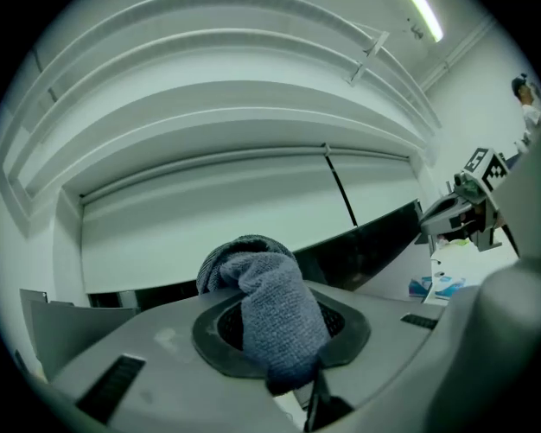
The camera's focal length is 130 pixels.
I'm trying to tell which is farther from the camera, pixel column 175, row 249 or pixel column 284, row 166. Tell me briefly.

Pixel column 284, row 166, by depth.

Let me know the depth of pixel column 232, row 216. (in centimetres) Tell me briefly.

Close to 60.0 cm.

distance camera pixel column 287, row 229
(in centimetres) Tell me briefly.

Somewhere near 63.5 cm.

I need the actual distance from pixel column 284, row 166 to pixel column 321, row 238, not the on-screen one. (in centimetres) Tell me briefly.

roughly 46.6 cm

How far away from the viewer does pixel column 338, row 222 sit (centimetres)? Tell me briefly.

Somewhere near 71.2 cm.

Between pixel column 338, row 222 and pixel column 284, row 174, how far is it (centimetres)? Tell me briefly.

Around 42.2 cm, point to point.

